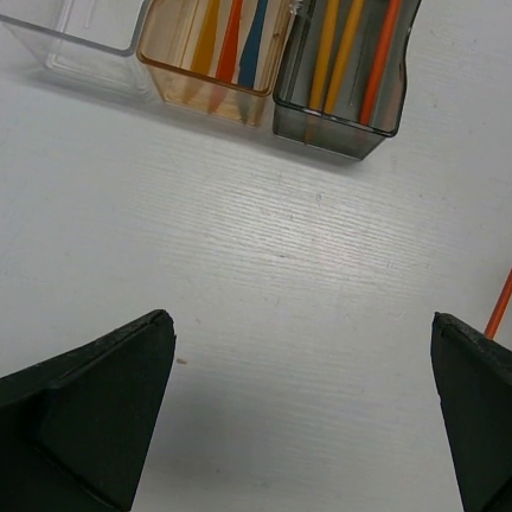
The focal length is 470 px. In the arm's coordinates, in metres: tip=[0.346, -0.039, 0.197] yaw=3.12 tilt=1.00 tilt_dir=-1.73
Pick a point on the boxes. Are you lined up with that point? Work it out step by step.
Boxes: at (202, 83)
Where the gripper would land if it went straight down: (256, 321)
Error right in the image ≈ -0.041 m
Error up in the image ≈ 0.143 m
Image right, in the arm's axes = (cos(yaw), sin(yaw)) = (cos(3.12), sin(3.12)) = (-1.000, 0.022)
Image up, in the arm's axes = (-sin(yaw), cos(yaw)) = (-0.022, -1.000)
Move = error right * image right + error up * image up = -0.041 * (-1.000, 0.022) + 0.143 * (-0.022, -1.000) = (0.038, -0.144) m
Target = tip + move = (0.346, -0.039) + (0.038, -0.144) = (0.384, -0.183) m
Distance to move = sqrt(0.038^2 + (-0.144)^2) = 0.149 m
Lined up (within 0.02 m)? 0.149 >= 0.02, so no
